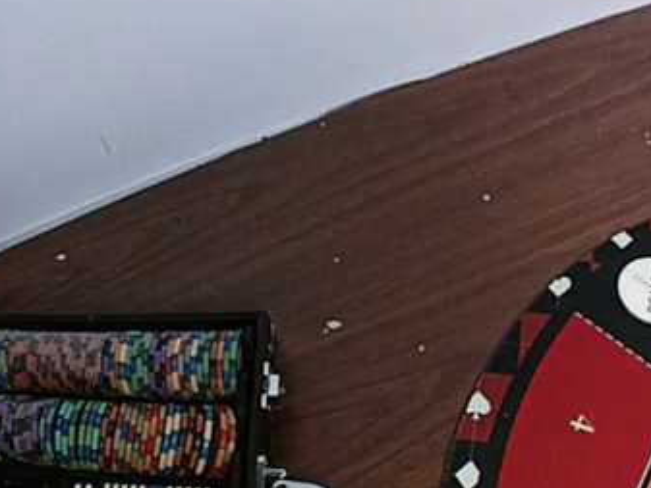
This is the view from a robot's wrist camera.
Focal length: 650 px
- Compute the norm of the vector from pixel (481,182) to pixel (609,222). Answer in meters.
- around 0.093 m
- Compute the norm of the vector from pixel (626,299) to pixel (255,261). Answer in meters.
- around 0.237 m
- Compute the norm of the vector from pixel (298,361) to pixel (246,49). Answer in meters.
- around 0.226 m
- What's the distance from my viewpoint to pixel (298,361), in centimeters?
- around 37.9 cm
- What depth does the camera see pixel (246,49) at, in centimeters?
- around 45.5 cm
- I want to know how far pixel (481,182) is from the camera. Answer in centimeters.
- around 44.1 cm
